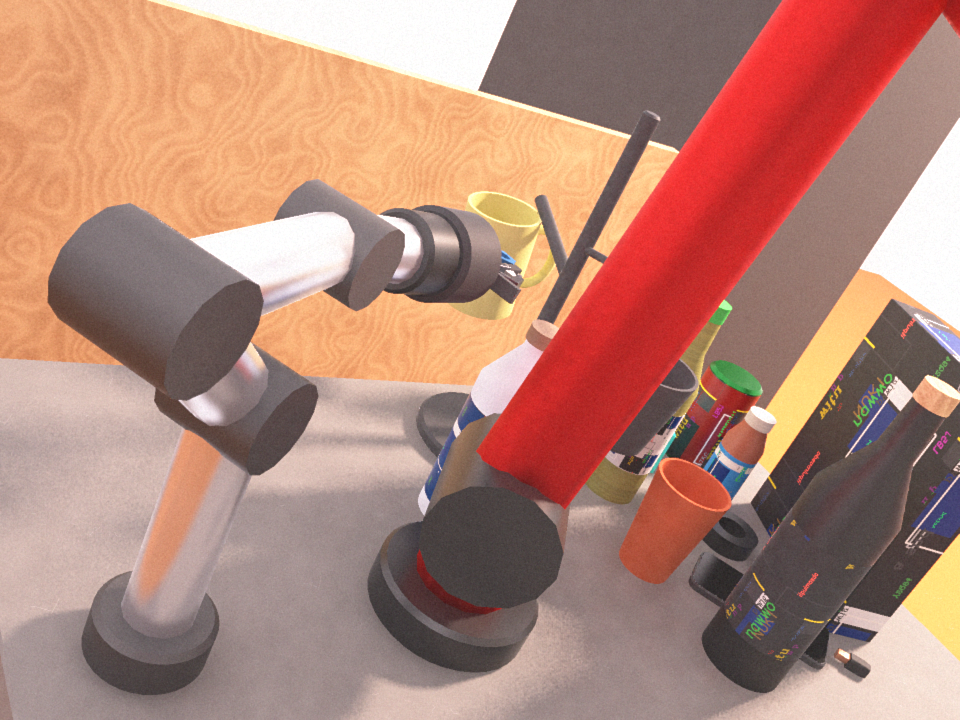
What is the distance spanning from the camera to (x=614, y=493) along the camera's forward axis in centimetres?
100.9

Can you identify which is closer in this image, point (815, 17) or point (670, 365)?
point (815, 17)

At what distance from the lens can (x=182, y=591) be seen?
0.575m

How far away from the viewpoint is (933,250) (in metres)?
5.680

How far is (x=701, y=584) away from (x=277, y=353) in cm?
60.6

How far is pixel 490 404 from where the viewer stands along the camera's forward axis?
80.3 centimetres

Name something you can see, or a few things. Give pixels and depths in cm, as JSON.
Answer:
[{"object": "bottle", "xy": [823, 549], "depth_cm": 78.3}]

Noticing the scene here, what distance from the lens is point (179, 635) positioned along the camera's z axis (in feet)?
1.962

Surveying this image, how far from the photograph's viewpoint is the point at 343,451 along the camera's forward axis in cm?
89.3

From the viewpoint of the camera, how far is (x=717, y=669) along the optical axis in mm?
852

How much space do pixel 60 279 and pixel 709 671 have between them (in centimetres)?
65.0

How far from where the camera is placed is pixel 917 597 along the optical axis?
2485 millimetres

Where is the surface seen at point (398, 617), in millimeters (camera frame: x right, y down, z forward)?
(-59, 185, 712)

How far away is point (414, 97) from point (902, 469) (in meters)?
0.664

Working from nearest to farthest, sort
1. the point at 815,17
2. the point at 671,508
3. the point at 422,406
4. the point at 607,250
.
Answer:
the point at 815,17 → the point at 671,508 → the point at 422,406 → the point at 607,250

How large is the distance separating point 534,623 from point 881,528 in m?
0.279

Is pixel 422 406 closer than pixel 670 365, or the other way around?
pixel 670 365

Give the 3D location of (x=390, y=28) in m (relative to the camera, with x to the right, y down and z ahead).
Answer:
(-0.339, -1.254, 3.747)
